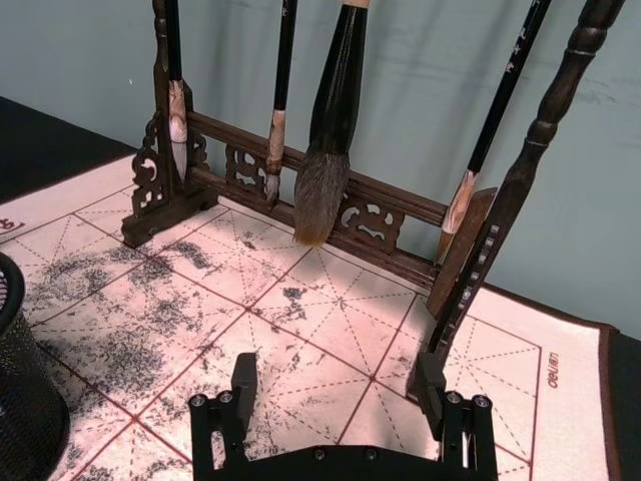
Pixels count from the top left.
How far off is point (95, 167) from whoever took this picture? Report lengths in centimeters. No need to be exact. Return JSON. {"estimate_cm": 41}
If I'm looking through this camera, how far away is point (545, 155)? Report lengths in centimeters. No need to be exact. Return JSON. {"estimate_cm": 29}
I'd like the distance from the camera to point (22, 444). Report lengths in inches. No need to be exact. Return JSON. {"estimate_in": 6}
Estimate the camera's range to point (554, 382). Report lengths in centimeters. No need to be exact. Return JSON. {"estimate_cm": 27}
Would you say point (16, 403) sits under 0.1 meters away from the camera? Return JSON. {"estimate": false}
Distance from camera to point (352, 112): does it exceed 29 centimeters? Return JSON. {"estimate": false}
